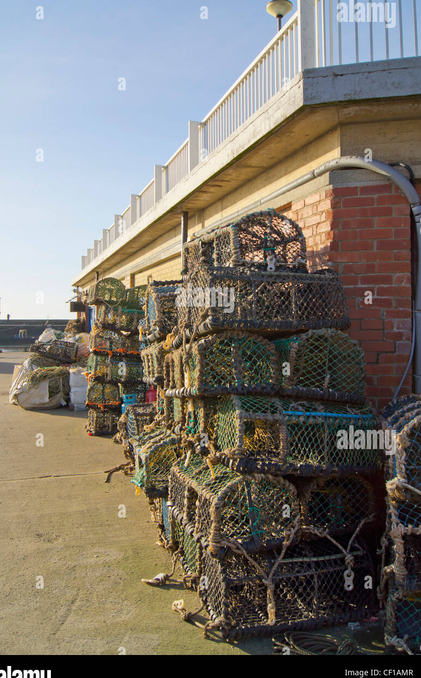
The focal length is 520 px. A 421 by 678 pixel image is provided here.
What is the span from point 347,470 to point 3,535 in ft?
9.84

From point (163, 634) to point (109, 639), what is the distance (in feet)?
1.01

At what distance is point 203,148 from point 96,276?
16.0 metres

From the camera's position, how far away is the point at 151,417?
6085mm

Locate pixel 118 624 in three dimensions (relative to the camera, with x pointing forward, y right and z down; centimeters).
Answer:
(312, -55, 170)

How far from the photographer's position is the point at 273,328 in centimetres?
354

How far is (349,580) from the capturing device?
3.21 metres

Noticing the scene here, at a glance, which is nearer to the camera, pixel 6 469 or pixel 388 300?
pixel 388 300

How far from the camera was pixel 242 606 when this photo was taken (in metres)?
3.17

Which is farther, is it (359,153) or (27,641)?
(359,153)

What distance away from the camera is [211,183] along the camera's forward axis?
6.83 m

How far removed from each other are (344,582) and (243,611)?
645 mm

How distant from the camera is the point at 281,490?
10.9 ft

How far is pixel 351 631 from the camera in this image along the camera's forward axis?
3100 mm

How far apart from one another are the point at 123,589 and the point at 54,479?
2796 millimetres

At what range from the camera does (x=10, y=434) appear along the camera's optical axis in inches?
337

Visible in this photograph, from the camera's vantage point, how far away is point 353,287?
444 centimetres

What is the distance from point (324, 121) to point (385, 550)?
3.45m

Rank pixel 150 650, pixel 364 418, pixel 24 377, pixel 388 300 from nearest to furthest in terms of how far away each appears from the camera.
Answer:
pixel 150 650
pixel 364 418
pixel 388 300
pixel 24 377

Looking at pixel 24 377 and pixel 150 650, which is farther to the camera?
pixel 24 377

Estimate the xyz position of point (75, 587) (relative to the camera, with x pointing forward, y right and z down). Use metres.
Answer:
(3.57, -0.92, 1.70)

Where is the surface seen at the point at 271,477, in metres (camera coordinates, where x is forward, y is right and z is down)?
(3.08, 0.36, 0.82)

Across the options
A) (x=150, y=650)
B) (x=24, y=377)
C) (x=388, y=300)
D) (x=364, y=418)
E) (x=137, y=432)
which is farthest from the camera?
(x=24, y=377)
